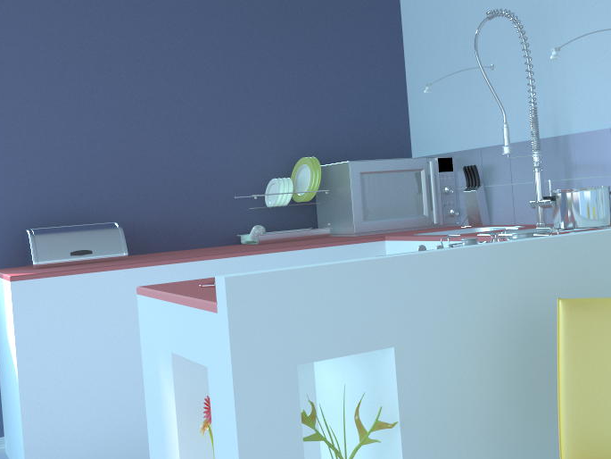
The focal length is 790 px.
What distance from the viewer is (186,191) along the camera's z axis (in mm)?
3680

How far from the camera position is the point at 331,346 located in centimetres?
151

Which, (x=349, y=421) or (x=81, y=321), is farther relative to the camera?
(x=81, y=321)

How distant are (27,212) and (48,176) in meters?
0.18

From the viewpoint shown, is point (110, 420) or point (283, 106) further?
point (283, 106)

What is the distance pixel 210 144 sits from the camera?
3733 mm

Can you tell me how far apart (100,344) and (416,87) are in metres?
2.17

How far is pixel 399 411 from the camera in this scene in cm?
158

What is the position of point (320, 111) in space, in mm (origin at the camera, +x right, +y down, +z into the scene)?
(77, -601, 4005)

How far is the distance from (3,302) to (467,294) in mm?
1989

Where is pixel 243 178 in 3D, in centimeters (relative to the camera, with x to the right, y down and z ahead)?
(-30, -25, 381)

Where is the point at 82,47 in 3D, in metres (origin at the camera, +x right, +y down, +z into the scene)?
(-0.97, -0.79, 3.47)

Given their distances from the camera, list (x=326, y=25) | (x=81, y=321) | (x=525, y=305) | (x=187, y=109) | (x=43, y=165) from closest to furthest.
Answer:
(x=525, y=305), (x=81, y=321), (x=43, y=165), (x=187, y=109), (x=326, y=25)

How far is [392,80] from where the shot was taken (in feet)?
13.8

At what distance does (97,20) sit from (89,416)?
5.61 feet

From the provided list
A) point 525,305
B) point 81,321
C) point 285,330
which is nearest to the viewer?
point 285,330

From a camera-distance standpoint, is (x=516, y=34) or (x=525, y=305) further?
(x=516, y=34)

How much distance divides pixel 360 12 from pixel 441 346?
9.33ft

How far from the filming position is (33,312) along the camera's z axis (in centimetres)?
280

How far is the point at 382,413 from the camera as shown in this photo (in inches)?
64.5

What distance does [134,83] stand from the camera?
3.57 m

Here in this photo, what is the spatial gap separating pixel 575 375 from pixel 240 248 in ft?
6.90

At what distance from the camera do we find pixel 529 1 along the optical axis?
3376 mm
